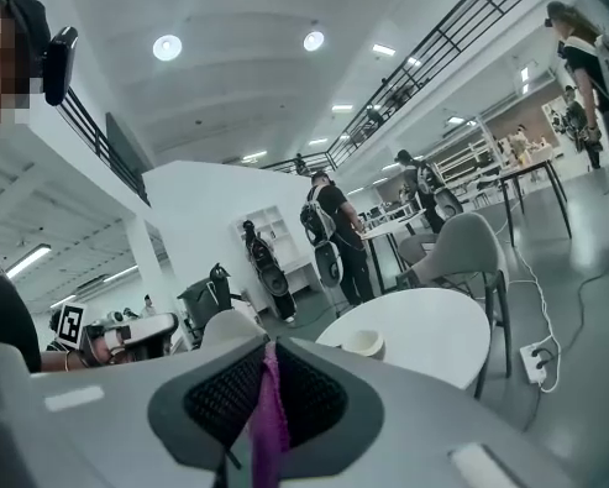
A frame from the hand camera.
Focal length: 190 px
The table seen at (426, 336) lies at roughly 37.2 cm from the camera.
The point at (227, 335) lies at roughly 90.1 cm from the camera.
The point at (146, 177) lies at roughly 278.1 cm from the camera.
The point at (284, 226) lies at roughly 345.3 cm from the camera.
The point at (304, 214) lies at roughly 179.9 cm from the camera.
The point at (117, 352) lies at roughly 15.5 cm from the camera.
